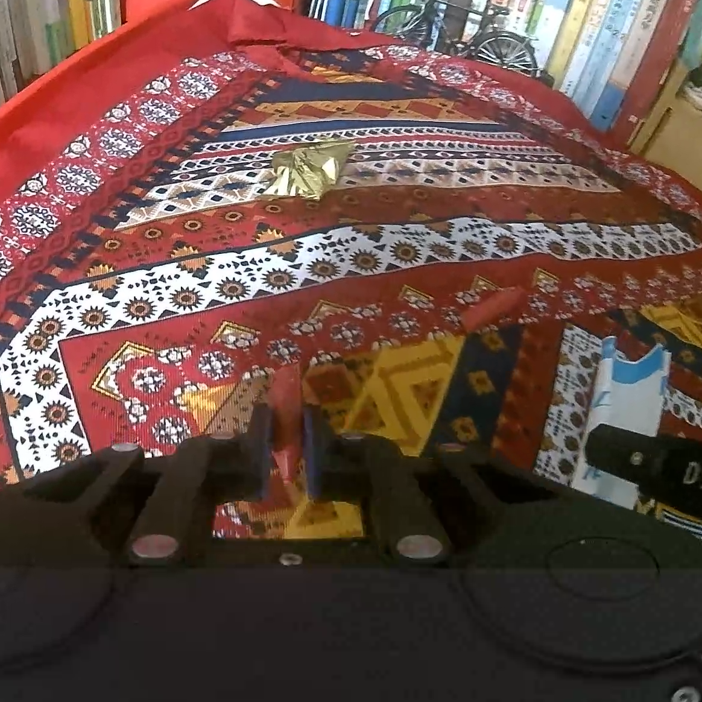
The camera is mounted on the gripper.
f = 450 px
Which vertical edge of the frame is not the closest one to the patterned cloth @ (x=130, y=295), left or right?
Right.
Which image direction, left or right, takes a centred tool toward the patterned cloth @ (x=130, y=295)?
Left.
